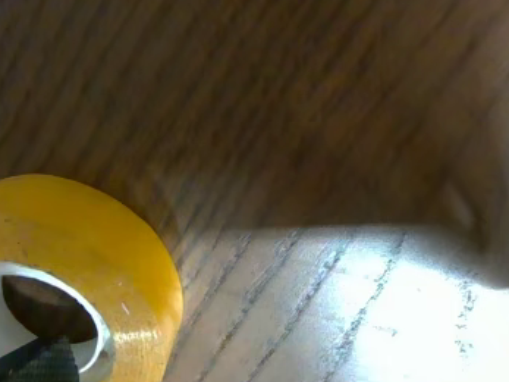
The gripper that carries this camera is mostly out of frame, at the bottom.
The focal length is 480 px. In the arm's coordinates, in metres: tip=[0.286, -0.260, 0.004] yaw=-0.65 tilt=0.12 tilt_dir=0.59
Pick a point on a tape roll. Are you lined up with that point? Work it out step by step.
Tape roll: at (35, 228)
Going straight down, the gripper lands at: (290, 325)
Error right in the picture ≈ -0.046 m
Error up in the picture ≈ 0.032 m
Picture right, in the arm's axes = (cos(yaw), sin(yaw)) = (cos(-0.65), sin(-0.65)) = (0.796, -0.605)
Picture up, in the arm's axes = (-sin(yaw), cos(yaw)) = (0.605, 0.796)
Move = error right · picture right + error up · picture up = -0.046 · (0.796, -0.605) + 0.032 · (0.605, 0.796) = (-0.017, 0.053) m
New position = tip + move = (0.286, -0.260) + (-0.017, 0.053) = (0.269, -0.207) m
Distance to move = √((-0.017)² + 0.053²) = 0.056 m
Lined up (within 0.02 m)? 0.056 ≥ 0.02, so no
